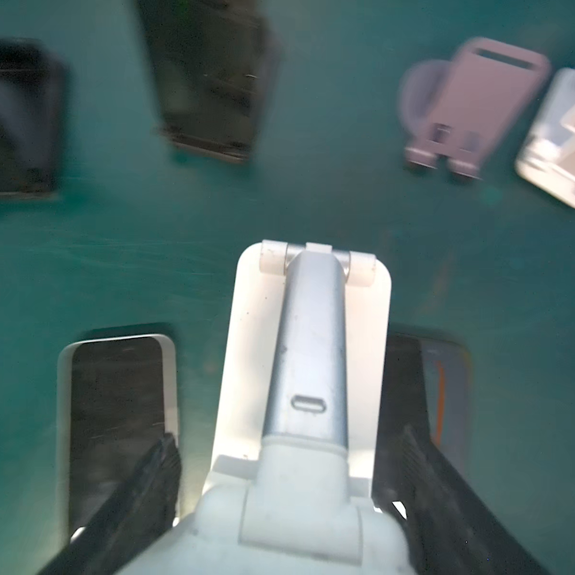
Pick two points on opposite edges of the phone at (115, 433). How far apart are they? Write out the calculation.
Actual span ≈ 8.1 cm
Edge pixels: (59, 434), (178, 433)
Apparent span = √((178 - 59)² + (434 - 433)²) = 119 px
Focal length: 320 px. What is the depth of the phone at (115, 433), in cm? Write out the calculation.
Distance = focal length · actual span / apparent span = 320 · 8.1 / 119 = 21.8 cm
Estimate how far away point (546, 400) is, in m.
0.242
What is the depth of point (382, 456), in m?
0.227
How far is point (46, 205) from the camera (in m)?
0.249
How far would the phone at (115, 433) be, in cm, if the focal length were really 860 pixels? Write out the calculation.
Distance = focal length · actual span / apparent span = 860 · 8.1 / 119 = 58.5 cm
